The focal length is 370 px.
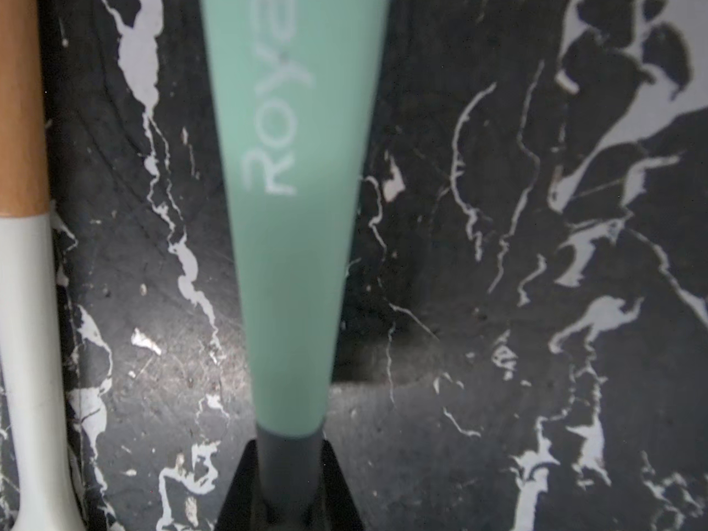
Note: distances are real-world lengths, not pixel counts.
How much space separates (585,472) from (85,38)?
0.581ft

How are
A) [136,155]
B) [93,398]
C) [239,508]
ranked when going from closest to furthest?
1. [239,508]
2. [136,155]
3. [93,398]

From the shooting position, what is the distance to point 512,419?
117 millimetres

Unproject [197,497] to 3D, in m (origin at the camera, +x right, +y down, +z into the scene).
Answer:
(-0.055, 0.075, 0.124)

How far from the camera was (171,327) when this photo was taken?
0.10 meters

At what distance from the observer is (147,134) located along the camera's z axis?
0.09 meters

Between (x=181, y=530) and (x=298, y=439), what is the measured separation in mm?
98

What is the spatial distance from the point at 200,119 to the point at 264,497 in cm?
8.2

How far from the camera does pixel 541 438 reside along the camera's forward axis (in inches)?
4.72

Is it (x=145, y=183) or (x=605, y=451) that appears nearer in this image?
(x=145, y=183)

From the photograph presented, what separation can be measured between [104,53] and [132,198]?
34mm

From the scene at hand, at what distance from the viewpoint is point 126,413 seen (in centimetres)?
11.4

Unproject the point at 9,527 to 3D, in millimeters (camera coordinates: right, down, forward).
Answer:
(-136, 97, 129)

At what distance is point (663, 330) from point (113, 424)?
16.3 cm

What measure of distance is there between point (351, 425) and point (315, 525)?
1.82 inches

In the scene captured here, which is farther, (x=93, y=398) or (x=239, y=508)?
(x=93, y=398)

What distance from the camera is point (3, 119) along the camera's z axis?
0.243 ft

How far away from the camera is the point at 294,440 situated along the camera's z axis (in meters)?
0.07

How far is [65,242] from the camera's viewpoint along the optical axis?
0.314ft

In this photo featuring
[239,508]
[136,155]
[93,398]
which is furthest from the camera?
[93,398]

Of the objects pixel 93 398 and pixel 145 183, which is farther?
pixel 93 398

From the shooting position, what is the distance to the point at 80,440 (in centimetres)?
11.7

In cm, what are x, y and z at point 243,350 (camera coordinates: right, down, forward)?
(-3.4, 2.4, 10.8)
